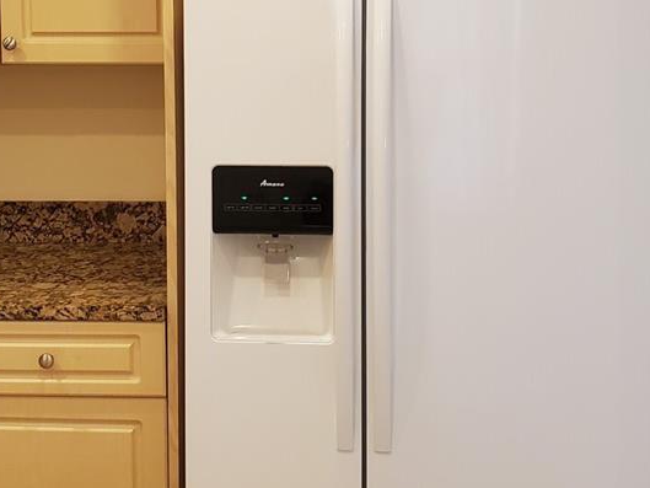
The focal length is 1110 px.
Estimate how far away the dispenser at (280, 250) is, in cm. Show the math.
Edge pixels: (272, 165), (272, 336)
Real size ≈ 31.7 cm
Apparent size = 336 − 165 = 171 px
Depth = focal length × real size ÷ apparent size = 1110 × 31.7 ÷ 171 = 205.8 cm
